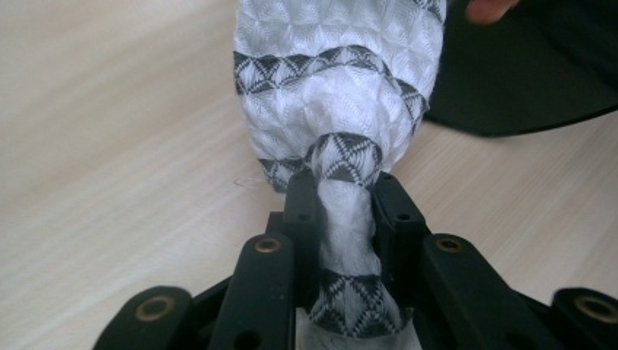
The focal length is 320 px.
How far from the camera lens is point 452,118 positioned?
19.4 centimetres

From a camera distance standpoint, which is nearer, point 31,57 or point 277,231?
point 277,231

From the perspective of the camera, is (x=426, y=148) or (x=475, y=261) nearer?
(x=475, y=261)

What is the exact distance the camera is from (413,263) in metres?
0.077

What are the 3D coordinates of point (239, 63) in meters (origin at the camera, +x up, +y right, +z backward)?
(0.037, -0.023, -0.104)

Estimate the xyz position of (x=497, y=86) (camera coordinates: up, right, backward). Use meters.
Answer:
(0.049, 0.103, -0.172)

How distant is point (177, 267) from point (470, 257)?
0.133 meters

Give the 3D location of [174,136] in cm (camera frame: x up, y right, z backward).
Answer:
(2.1, -7.3, -17.1)

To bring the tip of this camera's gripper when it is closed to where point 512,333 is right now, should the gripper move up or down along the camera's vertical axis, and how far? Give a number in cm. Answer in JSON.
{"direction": "down", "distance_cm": 1.7}

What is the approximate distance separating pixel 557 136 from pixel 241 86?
0.720 feet

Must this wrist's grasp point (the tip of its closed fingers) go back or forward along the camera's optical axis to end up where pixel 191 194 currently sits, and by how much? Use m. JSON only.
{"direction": "forward", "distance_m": 0.050}

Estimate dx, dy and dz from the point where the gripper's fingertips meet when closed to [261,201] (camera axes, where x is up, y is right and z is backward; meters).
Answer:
(-0.007, -0.035, -0.055)

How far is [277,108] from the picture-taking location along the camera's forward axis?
0.098 m

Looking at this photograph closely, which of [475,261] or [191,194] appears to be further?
[191,194]

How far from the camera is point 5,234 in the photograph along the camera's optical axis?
0.145 meters

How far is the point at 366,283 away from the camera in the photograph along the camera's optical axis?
8.0 cm

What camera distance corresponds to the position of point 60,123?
0.536 feet

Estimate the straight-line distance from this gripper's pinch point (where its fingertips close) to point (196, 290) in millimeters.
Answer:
88

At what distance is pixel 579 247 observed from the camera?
19.1 centimetres

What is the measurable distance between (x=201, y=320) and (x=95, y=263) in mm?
116

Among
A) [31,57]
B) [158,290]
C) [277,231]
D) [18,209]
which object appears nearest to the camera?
[158,290]

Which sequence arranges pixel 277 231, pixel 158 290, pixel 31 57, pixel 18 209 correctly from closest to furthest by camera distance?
pixel 158 290
pixel 277 231
pixel 18 209
pixel 31 57

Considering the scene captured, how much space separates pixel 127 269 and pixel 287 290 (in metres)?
0.125

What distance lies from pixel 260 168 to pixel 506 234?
14.9 cm

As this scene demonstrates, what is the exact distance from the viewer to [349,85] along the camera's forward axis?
0.092 meters

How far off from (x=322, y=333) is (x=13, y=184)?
0.546ft

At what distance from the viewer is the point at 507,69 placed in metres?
0.164
